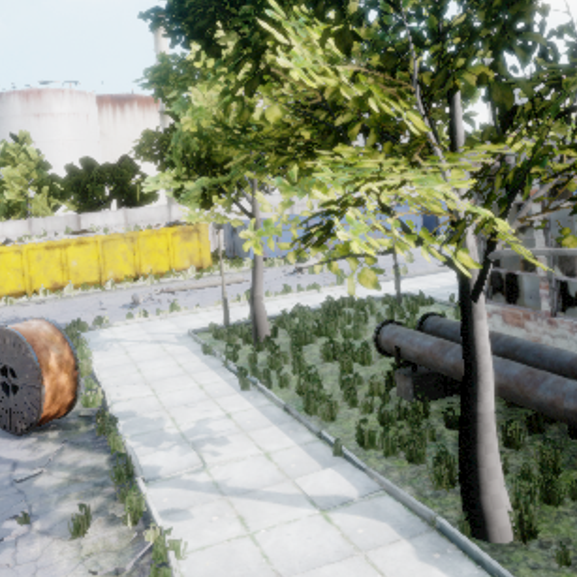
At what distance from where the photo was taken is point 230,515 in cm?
857

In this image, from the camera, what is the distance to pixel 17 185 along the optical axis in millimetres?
36315

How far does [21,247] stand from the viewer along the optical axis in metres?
28.8

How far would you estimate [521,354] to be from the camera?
1060 cm

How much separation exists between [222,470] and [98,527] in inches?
84.4

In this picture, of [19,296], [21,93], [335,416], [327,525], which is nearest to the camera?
[327,525]

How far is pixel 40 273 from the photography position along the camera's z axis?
96.3 ft

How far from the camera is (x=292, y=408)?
11.8 meters

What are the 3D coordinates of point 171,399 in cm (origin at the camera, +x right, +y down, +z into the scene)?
(-254, 225, 1320)

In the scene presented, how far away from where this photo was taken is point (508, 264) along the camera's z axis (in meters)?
15.4

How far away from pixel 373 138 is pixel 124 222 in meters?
34.3

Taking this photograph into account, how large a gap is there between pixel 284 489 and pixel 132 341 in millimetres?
10641

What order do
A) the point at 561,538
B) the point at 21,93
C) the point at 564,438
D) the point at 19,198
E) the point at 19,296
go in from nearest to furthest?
the point at 561,538 → the point at 564,438 → the point at 19,296 → the point at 19,198 → the point at 21,93

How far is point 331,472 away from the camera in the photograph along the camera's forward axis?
31.1ft

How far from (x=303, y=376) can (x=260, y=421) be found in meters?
1.50

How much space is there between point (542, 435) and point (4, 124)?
212ft

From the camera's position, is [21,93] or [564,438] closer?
[564,438]

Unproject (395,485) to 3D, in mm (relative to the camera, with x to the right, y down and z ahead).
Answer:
(1388, 2548, 8766)

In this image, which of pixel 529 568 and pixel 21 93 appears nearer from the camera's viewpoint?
pixel 529 568

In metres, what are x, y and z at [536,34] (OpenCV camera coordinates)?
(1.70, -1.77, 4.06)

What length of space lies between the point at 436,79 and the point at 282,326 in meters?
15.0

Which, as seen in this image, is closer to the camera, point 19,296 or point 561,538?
point 561,538

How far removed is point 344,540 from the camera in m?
7.88
